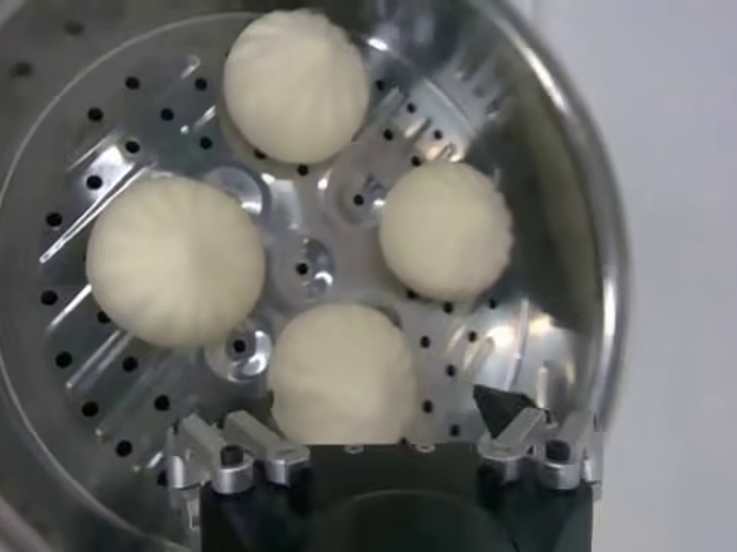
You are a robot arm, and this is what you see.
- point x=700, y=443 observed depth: 37 centimetres
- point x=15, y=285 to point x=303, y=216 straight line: 13 centimetres
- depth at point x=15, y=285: 21 centimetres
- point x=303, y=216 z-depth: 26 centimetres
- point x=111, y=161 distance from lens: 23 centimetres
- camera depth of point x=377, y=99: 29 centimetres
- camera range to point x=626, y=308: 24 centimetres
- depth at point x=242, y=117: 24 centimetres
